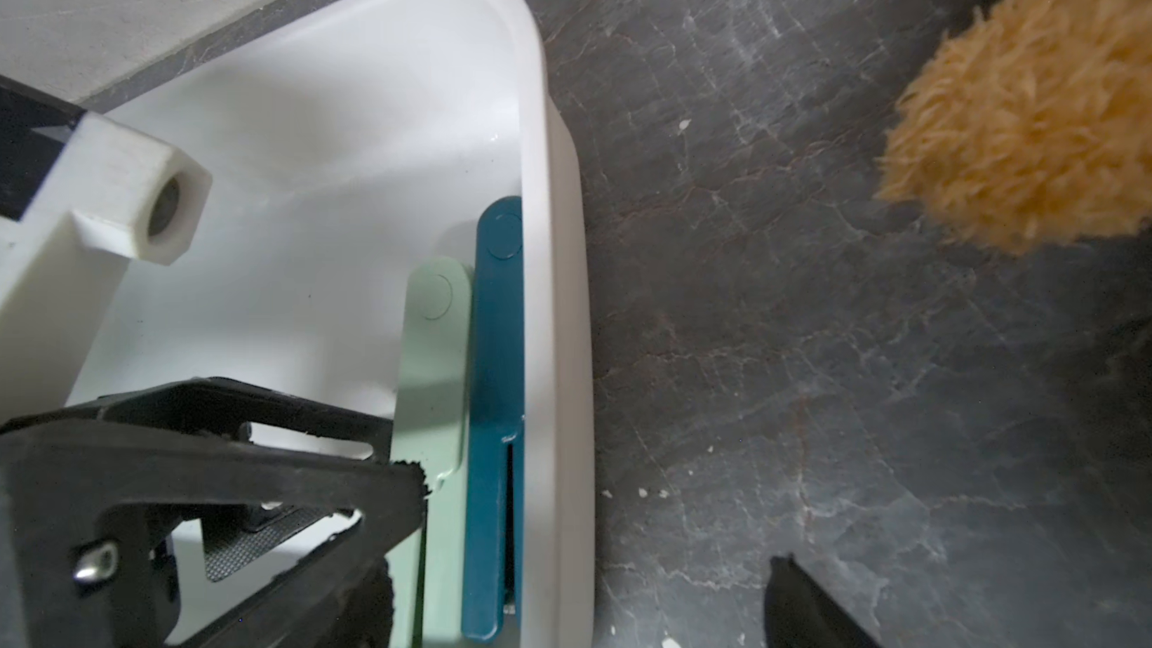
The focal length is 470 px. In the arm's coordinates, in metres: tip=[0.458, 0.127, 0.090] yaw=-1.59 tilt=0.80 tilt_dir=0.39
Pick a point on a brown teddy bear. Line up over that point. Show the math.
Brown teddy bear: pixel (1101, 98)
Spot straight below the gripper: (670, 519)
Error right in the picture ≈ 0.095 m
Error up in the picture ≈ 0.078 m
Picture right, in the arm's axes = (cos(yaw), sin(yaw)) = (cos(-1.59), sin(-1.59)) = (-0.019, -1.000)
Picture up, in the arm's axes = (-sin(yaw), cos(yaw)) = (1.000, -0.019)
Move = error right * picture right + error up * picture up = 0.095 * (-0.019, -1.000) + 0.078 * (1.000, -0.019) = (0.076, -0.096) m
New position = tip + move = (0.458, 0.127) + (0.076, -0.096) = (0.534, 0.031) m
Length of the move = sqrt(0.076^2 + (-0.096)^2) = 0.122 m
Lined up to begin with (within 0.02 m)? 0.122 >= 0.02, so no
